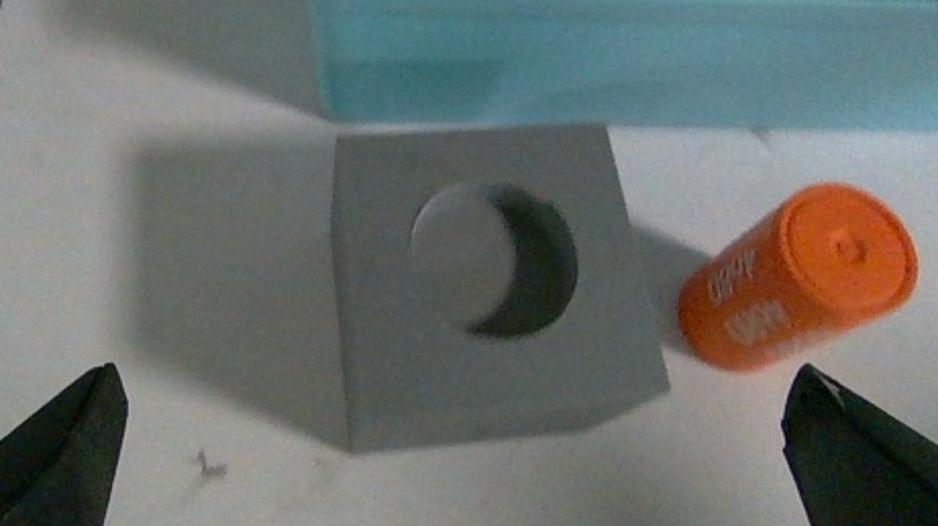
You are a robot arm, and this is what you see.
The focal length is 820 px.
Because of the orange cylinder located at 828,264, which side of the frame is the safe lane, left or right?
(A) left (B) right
A
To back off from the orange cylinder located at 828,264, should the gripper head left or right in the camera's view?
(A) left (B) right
A
